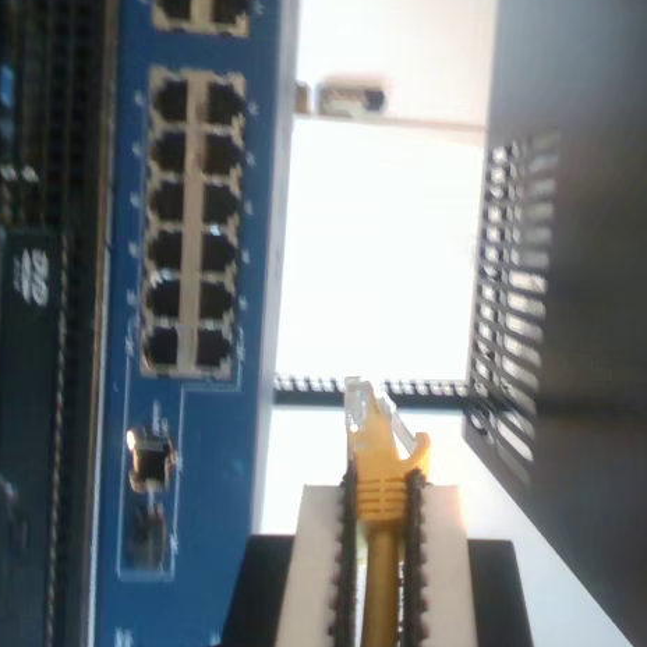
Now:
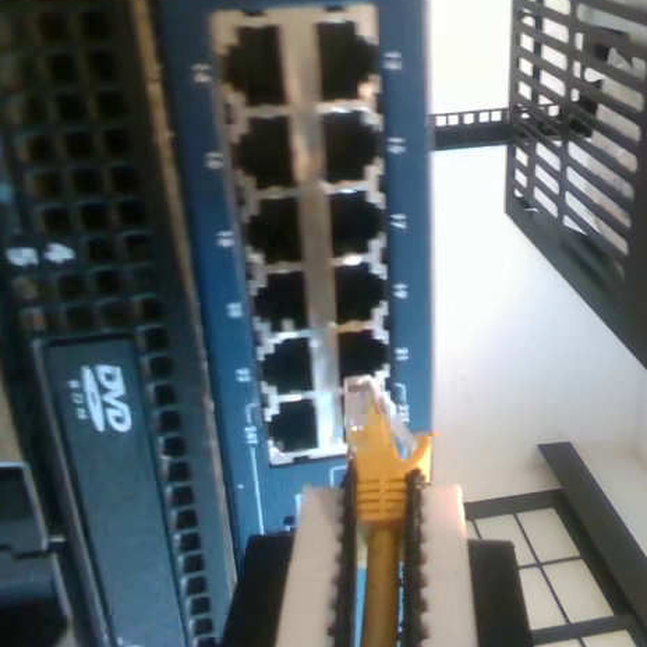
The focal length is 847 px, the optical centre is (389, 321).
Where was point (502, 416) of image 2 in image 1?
out of view
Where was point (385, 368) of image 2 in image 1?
[230, 317]
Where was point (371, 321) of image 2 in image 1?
[224, 279]
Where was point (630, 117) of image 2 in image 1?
[539, 327]
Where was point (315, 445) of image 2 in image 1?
[174, 368]
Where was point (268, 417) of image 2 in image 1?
[144, 337]
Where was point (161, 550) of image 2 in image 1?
[46, 407]
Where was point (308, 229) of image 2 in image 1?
[189, 205]
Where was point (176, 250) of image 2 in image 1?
[99, 188]
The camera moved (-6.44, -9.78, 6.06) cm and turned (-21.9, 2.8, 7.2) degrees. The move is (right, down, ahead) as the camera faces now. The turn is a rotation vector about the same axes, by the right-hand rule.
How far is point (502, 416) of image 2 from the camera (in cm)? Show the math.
Same point in image 1: out of view, so can't triangulate
Estimated depth ≈ 318.4 cm
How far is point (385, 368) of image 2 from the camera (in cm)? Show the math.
Same point in image 1: (230, 317)
Lens distortion: small
With the camera's turn undone = (230, 317) rotated by (21.9, -2.8, -7.2) degrees = (152, 0)
Parallax in y = 0 - 368 = -368 px
Pixels from centre = 0 - 321 = -321 px
Depth = (focal length * move down - pixels from centre * move ahead) / parallax = (847 * (-9.78) - (-321) * 6.06) / (-368) = (-8283.66 - (-1945.26)) / (-368) = -6338.4 / (-368) = 17.2 cm
